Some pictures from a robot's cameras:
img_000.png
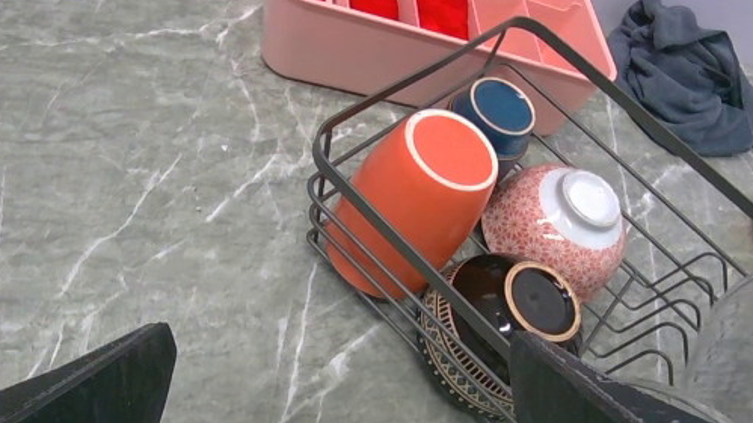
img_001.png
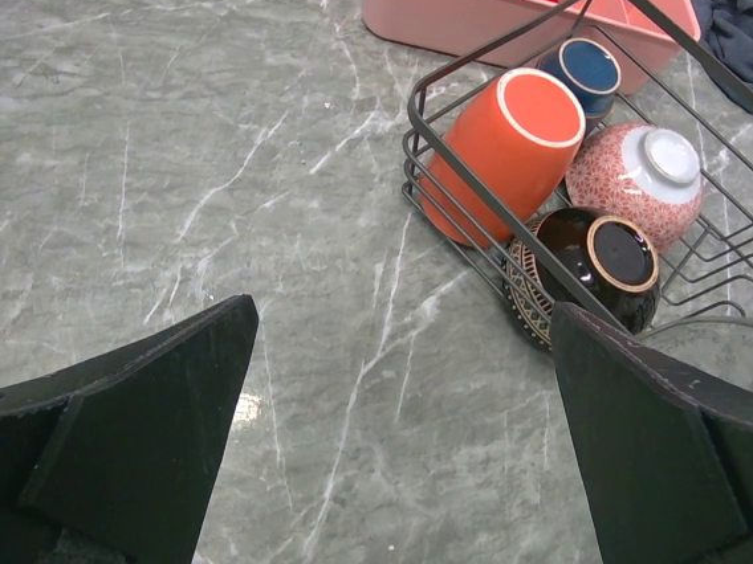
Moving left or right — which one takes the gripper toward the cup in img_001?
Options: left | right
right
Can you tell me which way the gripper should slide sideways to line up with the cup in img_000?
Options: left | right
right
